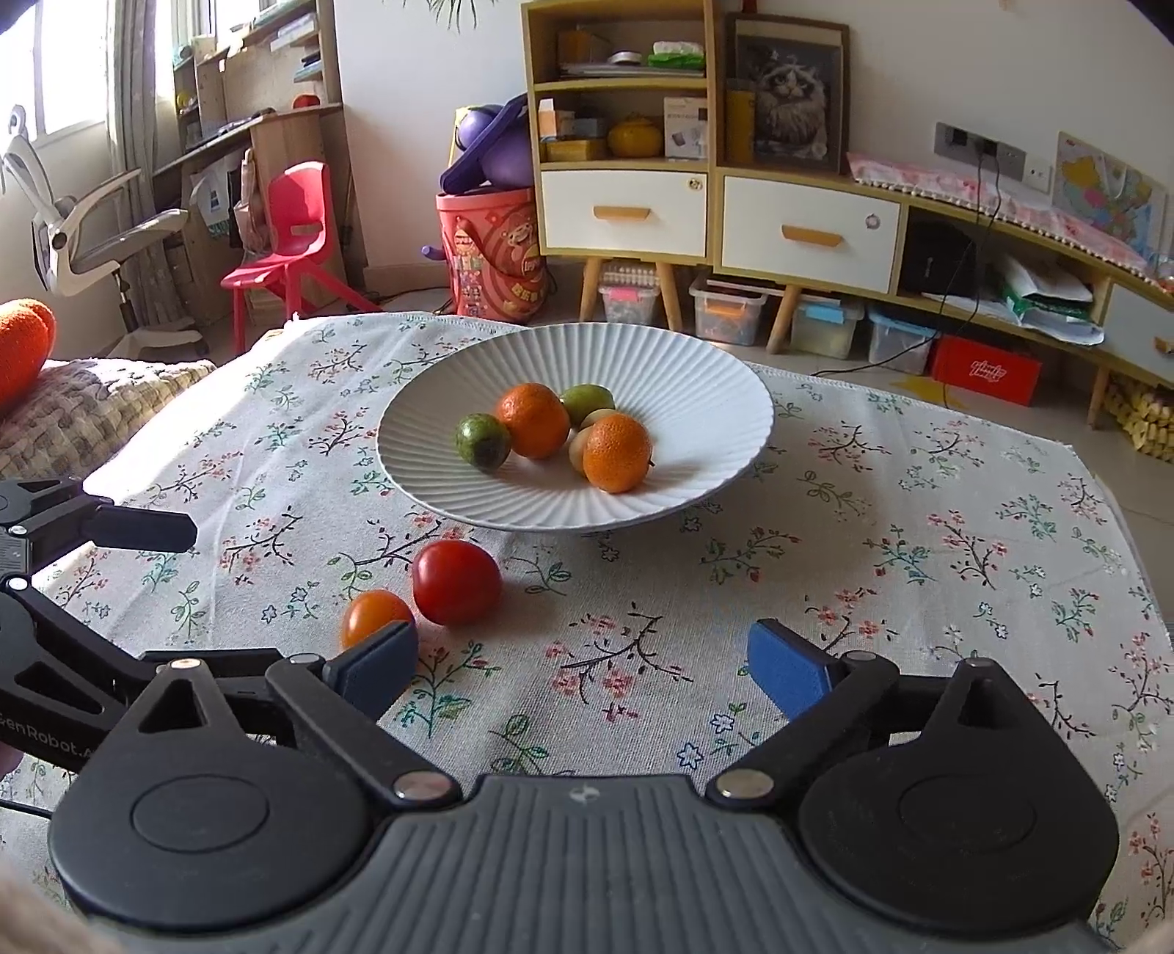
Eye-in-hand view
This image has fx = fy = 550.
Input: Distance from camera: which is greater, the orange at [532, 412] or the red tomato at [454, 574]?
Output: Farther: the orange
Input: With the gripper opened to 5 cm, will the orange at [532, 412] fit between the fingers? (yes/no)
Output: yes
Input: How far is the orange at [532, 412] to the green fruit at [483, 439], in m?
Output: I'd say 0.031 m.
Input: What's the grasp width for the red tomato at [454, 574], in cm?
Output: About 3.6 cm.
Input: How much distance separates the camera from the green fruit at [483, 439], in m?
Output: Its depth is about 0.264 m.
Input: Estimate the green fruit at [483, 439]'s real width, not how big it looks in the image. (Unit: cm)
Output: About 3.0 cm.
